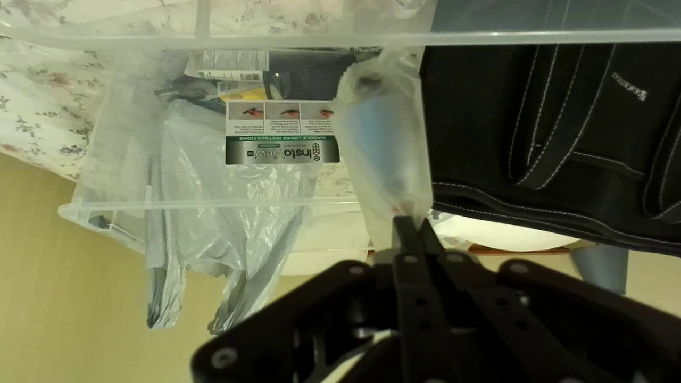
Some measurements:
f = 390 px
[request] quick check: the spot at pixel (418,339) or the small plastic bag at (385,138) closer to cam?
[reply] the spot at pixel (418,339)
[request] The spot at pixel (299,110) — depth?
[reply] 536 millimeters
[request] What depth would a depth sensor at the camera report for the spot at pixel (636,311)?
[reply] 100 millimeters
[request] i need the depth for the spot at pixel (89,363)
[reply] 1261 millimeters
[request] Which is closer to the camera if you compare the spot at pixel (513,321) and the spot at pixel (506,61)?
[reply] the spot at pixel (513,321)
[request] Please give distance of the spot at pixel (513,321) from the small plastic bag at (385,138).
[reply] 98 millimeters
[request] Estimate the camera's range to the spot at pixel (186,65).
[reply] 605 millimeters
